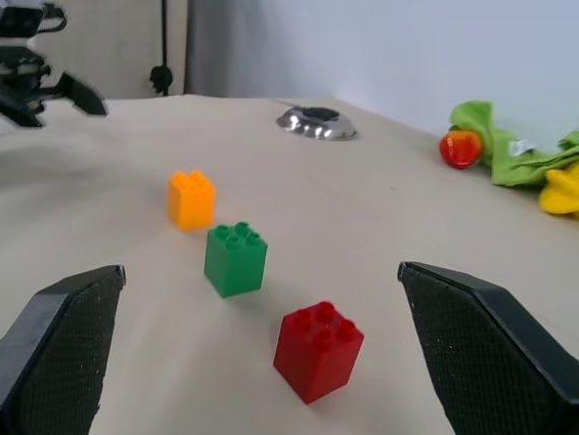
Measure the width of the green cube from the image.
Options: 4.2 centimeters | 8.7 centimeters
4.2 centimeters
